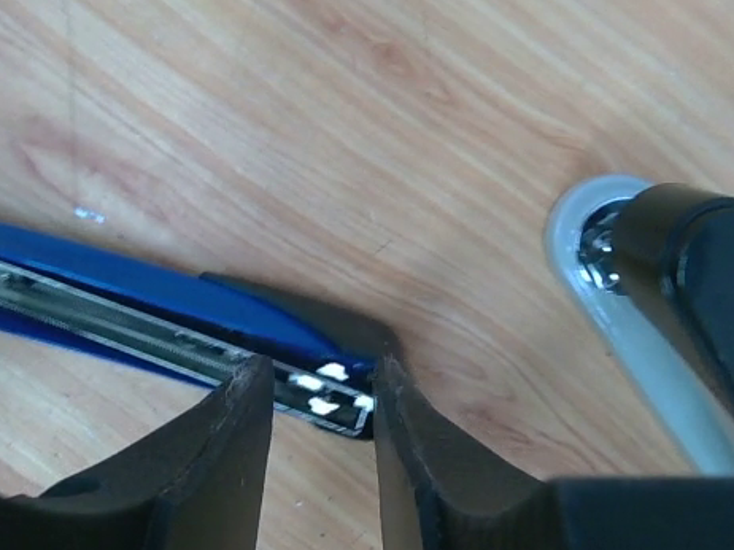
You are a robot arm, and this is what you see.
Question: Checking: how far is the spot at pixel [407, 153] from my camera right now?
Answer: Depth: 0.184 metres.

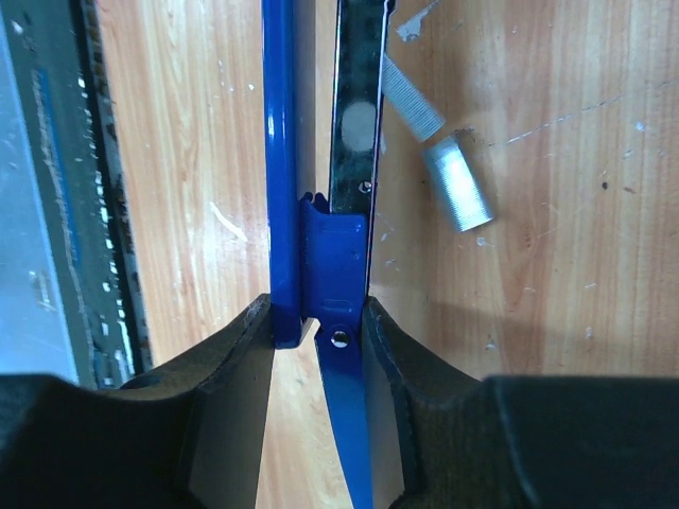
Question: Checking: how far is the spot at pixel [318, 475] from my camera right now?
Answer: Depth: 0.230 metres.

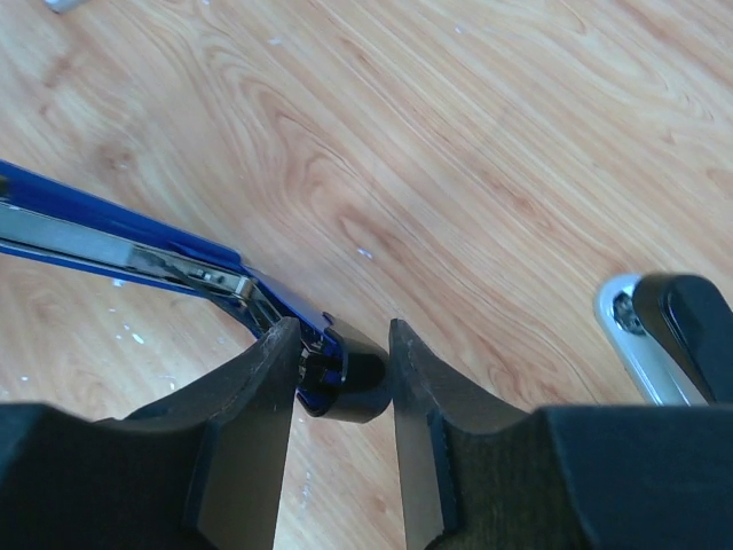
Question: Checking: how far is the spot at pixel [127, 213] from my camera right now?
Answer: Depth: 0.201 metres.

